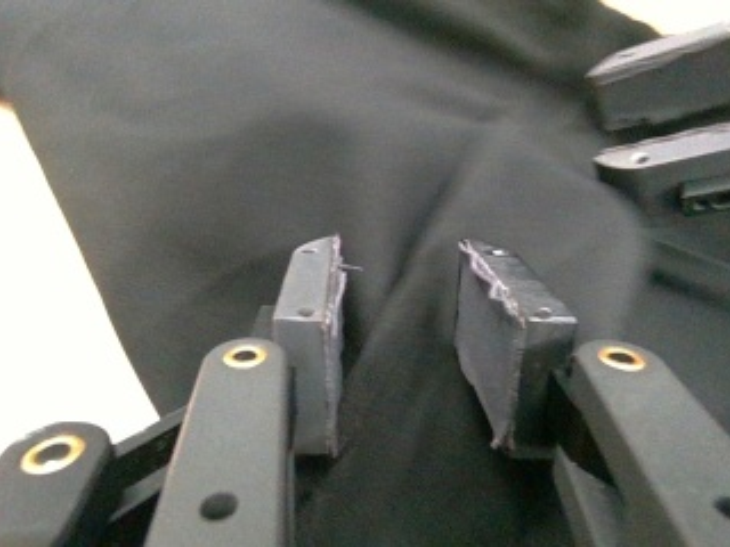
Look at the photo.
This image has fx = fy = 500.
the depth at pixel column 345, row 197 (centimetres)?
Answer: Roughly 14.0cm.
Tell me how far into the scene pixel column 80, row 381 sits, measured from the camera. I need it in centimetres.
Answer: 11.1cm.
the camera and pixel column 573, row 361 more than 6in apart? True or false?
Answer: False
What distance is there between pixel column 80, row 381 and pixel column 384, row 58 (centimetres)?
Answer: The distance is about 14.2cm.
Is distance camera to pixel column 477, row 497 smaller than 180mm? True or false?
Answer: True
